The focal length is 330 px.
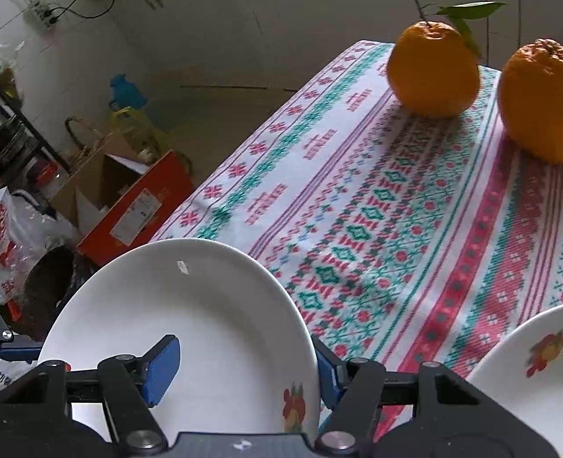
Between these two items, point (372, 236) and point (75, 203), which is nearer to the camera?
point (372, 236)

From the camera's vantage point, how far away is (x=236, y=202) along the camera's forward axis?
0.24 metres

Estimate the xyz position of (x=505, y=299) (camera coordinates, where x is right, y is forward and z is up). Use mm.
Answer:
(127, 150, -34)

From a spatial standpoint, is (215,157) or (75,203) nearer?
(75,203)

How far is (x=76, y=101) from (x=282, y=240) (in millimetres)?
1527

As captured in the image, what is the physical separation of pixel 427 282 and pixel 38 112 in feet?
5.25

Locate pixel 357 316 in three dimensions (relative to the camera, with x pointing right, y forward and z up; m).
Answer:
(0.042, 0.169, -0.046)

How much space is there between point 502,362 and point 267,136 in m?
0.24

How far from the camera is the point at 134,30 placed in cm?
126.2

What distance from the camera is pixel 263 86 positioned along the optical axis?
124.8 cm

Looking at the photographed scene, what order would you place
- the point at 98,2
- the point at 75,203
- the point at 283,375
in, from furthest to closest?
the point at 98,2, the point at 75,203, the point at 283,375

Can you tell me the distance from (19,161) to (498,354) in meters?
1.45

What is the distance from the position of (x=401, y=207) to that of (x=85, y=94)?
5.194ft

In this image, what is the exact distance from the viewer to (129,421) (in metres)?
0.06

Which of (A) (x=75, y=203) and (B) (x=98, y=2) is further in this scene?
(B) (x=98, y=2)

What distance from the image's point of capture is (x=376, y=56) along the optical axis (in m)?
0.32

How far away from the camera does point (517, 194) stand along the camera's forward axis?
0.19m

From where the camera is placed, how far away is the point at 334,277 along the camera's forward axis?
0.18 meters

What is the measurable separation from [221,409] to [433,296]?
0.12 metres

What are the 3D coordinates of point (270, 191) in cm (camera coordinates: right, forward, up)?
(-0.8, 23.9, 2.7)

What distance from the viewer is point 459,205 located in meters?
0.19

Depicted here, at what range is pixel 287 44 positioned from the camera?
3.308 feet

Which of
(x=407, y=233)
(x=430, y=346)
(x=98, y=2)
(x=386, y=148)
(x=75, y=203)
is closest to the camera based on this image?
(x=430, y=346)
